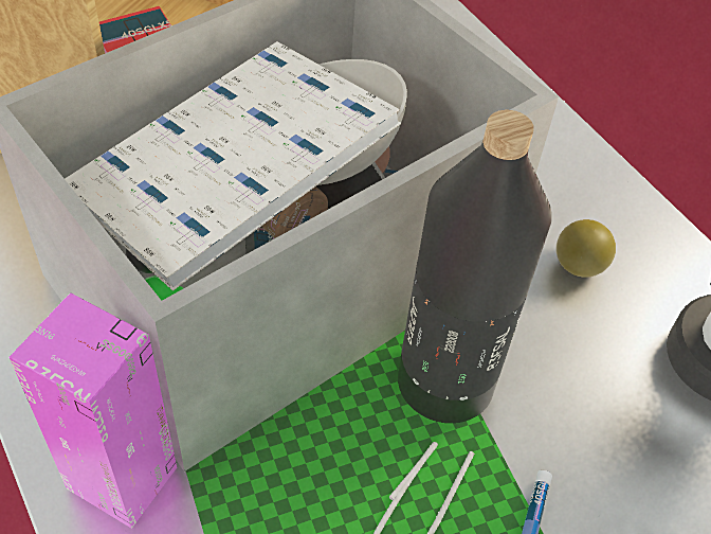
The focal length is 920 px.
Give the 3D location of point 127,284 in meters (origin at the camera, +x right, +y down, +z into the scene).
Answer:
(-0.153, 0.012, 0.613)

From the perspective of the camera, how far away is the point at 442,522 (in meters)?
0.752

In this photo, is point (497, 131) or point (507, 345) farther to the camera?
point (507, 345)

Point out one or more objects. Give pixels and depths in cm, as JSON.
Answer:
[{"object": "box", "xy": [98, 406], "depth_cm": 59.2}, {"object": "bottle", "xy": [473, 273], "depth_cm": 64.5}, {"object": "book", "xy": [229, 160], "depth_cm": 73.5}, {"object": "ball", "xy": [585, 248], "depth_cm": 88.2}]

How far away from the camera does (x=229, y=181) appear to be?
28.26 inches

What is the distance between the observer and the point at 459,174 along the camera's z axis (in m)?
0.627

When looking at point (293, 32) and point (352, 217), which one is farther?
point (293, 32)

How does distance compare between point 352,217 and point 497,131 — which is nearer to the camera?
point 497,131

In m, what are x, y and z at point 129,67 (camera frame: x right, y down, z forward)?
(-0.191, -0.169, 0.771)

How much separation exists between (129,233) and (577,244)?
429 millimetres

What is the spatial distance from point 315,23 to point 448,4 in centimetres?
36.1

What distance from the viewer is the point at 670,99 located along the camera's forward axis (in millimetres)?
2439

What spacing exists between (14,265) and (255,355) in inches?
12.67

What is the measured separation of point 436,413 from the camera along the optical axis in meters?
0.800

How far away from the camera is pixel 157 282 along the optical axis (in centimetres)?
83.3

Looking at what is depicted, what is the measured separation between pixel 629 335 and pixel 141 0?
71.4 centimetres

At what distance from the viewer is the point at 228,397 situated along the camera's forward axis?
2.394ft

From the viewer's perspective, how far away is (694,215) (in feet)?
7.161
